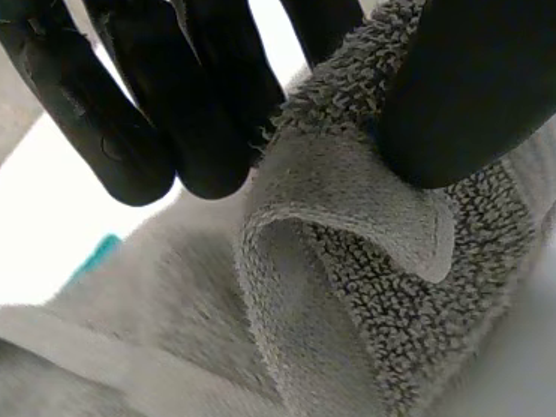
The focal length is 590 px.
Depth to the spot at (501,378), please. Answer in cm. 15.1 cm
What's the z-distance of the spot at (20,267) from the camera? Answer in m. 0.400 m
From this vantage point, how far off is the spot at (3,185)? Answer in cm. 54.8 cm
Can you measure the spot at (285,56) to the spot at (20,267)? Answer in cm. 23.0 cm
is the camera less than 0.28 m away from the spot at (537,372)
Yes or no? yes
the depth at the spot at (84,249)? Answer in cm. 34.9 cm
